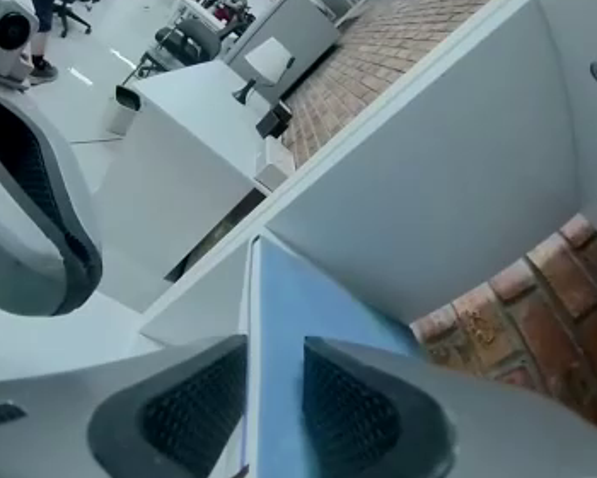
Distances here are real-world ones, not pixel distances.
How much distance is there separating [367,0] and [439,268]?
309.1cm

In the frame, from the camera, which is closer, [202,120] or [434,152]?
[434,152]

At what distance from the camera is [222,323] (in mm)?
259

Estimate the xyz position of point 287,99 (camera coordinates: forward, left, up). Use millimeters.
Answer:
(1965, 82, 1158)

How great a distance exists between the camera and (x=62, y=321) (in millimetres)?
219

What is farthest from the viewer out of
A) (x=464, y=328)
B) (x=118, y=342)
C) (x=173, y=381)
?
(x=464, y=328)

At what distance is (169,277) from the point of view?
1175 mm

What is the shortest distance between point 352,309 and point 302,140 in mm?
1091

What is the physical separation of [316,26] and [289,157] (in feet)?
4.69

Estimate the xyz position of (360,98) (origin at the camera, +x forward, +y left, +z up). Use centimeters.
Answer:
(93.6, -25.8, 55.9)

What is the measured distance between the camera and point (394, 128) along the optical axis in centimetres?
13.4

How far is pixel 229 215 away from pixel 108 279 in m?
0.64

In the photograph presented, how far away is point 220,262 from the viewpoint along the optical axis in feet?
0.66

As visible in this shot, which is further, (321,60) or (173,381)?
(321,60)

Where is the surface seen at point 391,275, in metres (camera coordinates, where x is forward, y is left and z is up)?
(0.222, -0.081, -0.033)

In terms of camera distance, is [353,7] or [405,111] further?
[353,7]

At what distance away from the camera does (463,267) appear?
0.23 m

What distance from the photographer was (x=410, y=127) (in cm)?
13.4

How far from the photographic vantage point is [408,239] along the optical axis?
19.3 centimetres

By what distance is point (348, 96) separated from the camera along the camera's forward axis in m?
1.03

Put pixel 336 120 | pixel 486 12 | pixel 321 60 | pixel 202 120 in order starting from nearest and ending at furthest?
pixel 486 12, pixel 202 120, pixel 336 120, pixel 321 60

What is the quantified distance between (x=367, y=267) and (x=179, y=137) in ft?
2.50

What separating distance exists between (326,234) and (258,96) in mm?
1714
